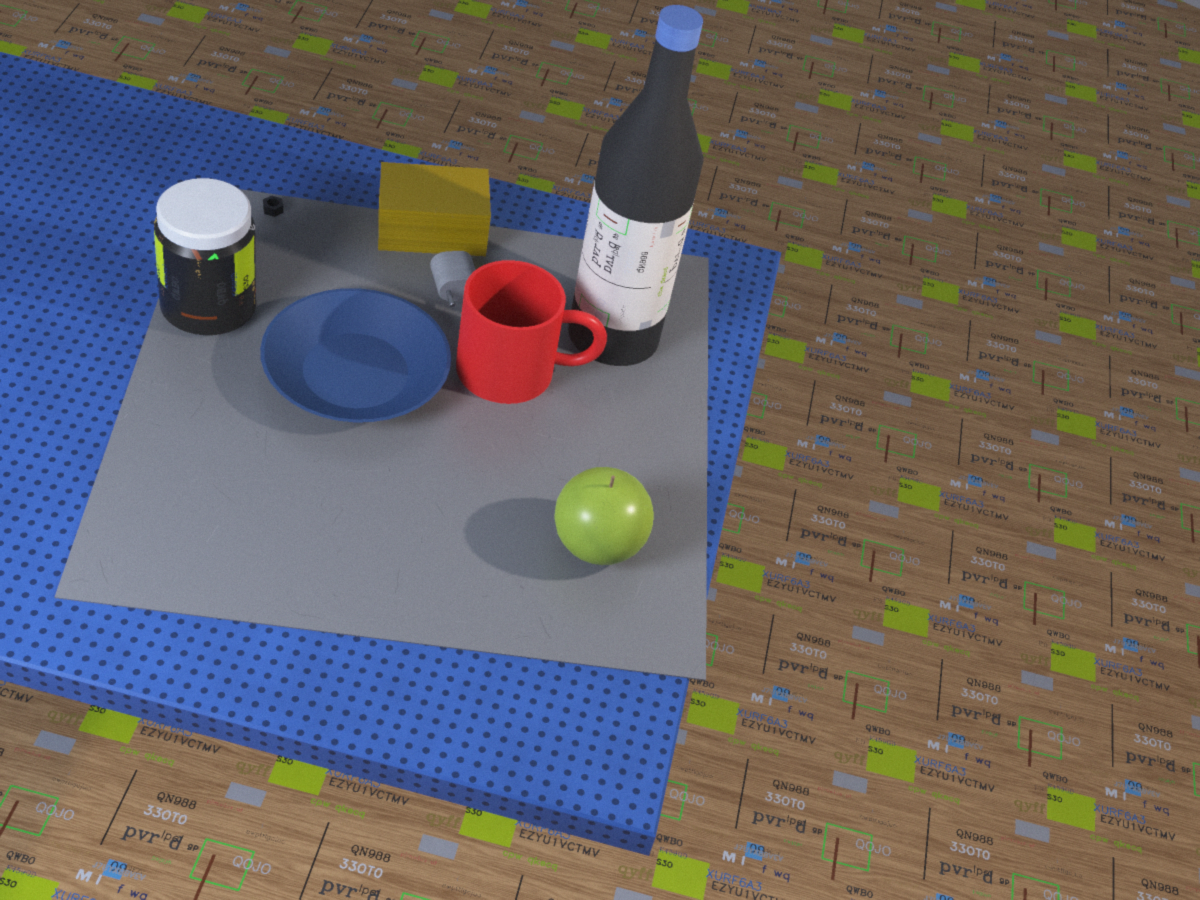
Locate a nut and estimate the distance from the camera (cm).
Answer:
(273, 206), 134.7 cm

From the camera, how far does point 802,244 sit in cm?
259.7

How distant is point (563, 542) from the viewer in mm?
1135

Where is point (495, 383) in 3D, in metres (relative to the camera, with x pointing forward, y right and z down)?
(1.231, -0.080, -0.051)

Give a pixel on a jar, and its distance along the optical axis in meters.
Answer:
(205, 256), 1.183 meters

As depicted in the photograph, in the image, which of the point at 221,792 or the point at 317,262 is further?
the point at 221,792

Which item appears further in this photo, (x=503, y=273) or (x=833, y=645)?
(x=833, y=645)

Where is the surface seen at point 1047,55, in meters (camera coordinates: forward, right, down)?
(3.087, 0.860, -0.758)

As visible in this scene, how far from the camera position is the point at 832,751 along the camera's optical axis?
77.11 inches

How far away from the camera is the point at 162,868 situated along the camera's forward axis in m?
1.733

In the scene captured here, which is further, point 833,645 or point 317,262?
point 833,645

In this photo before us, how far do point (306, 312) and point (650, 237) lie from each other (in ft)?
0.915

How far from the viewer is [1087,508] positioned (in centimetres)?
229.7

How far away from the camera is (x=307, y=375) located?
1.230 metres

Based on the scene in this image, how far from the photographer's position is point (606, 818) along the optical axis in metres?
1.021

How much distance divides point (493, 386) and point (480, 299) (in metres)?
0.072

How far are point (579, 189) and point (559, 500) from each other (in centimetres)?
154.4

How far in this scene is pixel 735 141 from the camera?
9.042 feet

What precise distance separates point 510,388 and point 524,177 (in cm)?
142.9
